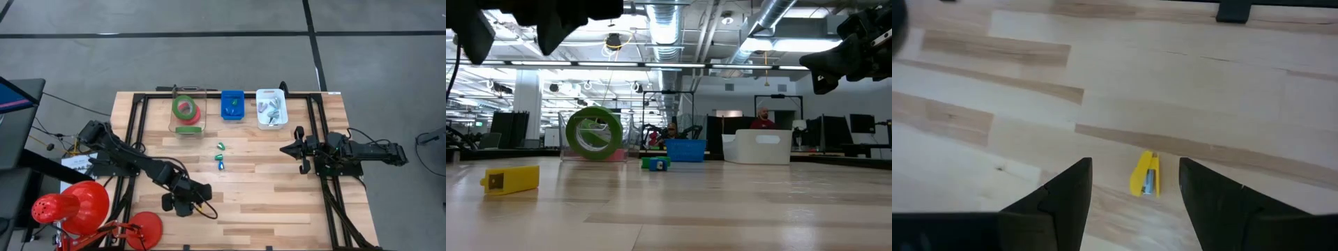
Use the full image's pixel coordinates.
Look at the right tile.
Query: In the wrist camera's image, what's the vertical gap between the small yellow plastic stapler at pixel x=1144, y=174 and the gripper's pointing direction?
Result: Down: 1.8 inches
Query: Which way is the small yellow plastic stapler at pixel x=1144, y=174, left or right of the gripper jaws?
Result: Right
